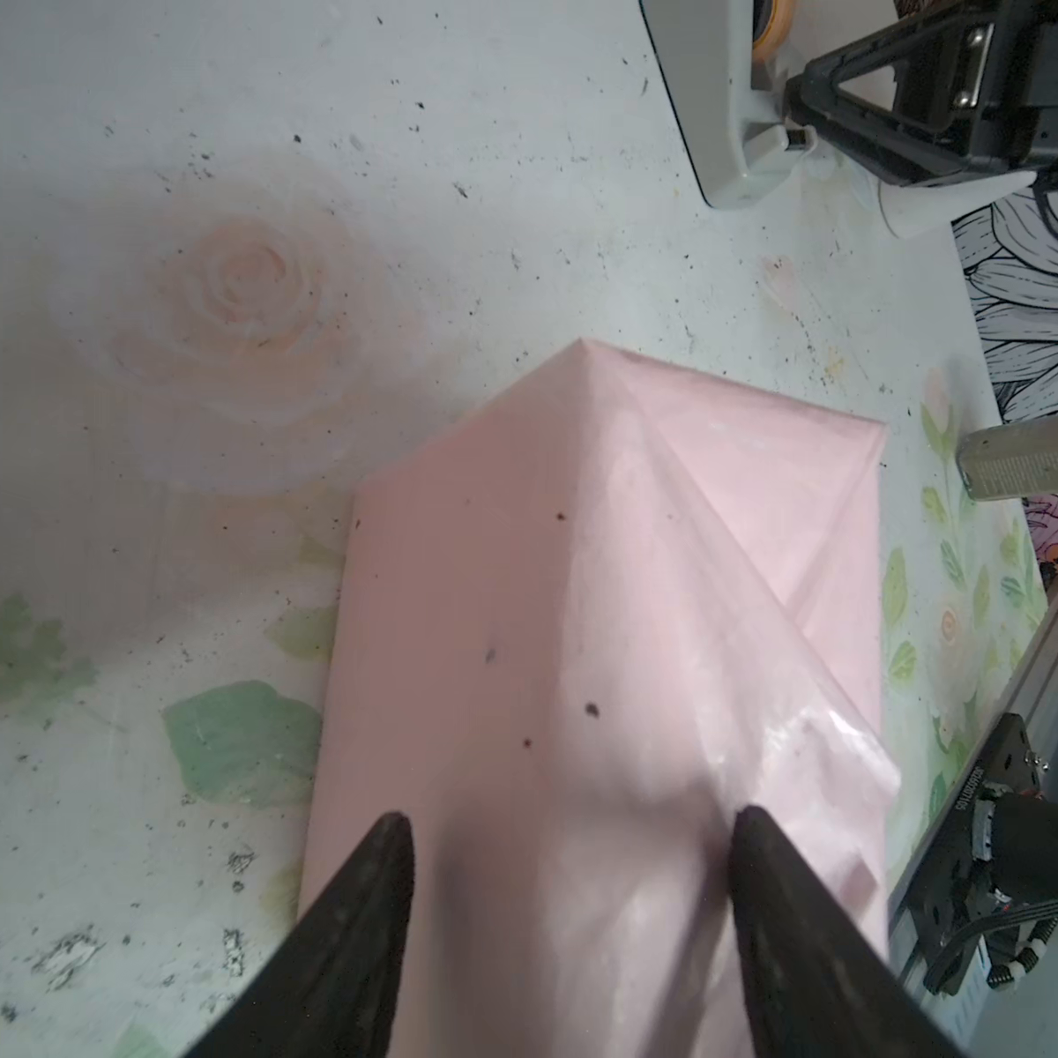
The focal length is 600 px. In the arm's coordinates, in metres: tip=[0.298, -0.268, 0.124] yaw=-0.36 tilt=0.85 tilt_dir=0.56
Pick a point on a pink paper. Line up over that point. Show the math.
Pink paper: at (604, 670)
Going straight down, the gripper lands at: (569, 852)
Error right in the picture ≈ -0.005 m (measured in the arm's xy plane; from this camera angle, the point appears right of the landing spot)
Error up in the picture ≈ 0.028 m
Picture right, in the arm's axes = (cos(yaw), sin(yaw)) = (cos(-0.36), sin(-0.36)) = (0.936, -0.352)
Picture up, in the arm's axes = (-sin(yaw), cos(yaw)) = (0.352, 0.936)
Move = error right · picture right + error up · picture up = -0.005 · (0.936, -0.352) + 0.028 · (0.352, 0.936) = (0.005, 0.028) m
New position = tip + move = (0.298, -0.268) + (0.005, 0.028) = (0.303, -0.240) m
Distance to move = √(0.005² + 0.028²) = 0.028 m
Lined up already (within 0.02 m)? 0.028 ≥ 0.02, so no
